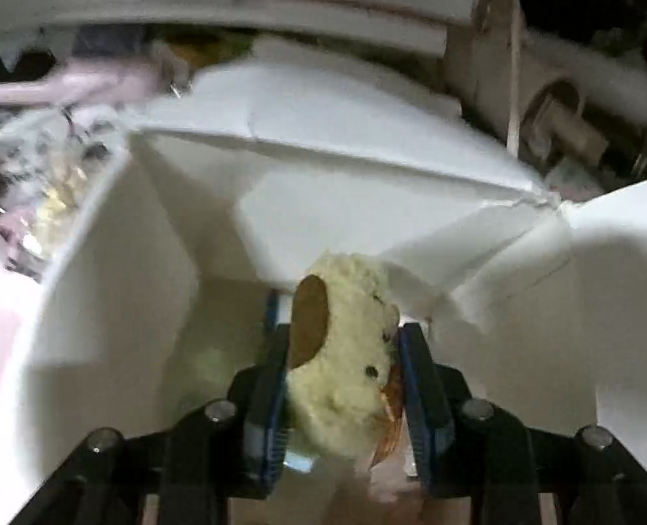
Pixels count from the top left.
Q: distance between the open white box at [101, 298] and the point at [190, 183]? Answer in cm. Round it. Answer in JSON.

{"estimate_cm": 5}

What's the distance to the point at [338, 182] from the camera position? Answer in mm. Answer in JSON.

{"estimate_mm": 134}

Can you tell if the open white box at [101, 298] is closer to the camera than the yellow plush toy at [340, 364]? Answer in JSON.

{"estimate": false}

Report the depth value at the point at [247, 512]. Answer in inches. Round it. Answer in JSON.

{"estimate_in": 7}

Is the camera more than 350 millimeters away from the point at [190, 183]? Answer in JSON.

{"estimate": false}

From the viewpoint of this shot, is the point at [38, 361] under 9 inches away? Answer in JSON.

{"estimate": true}

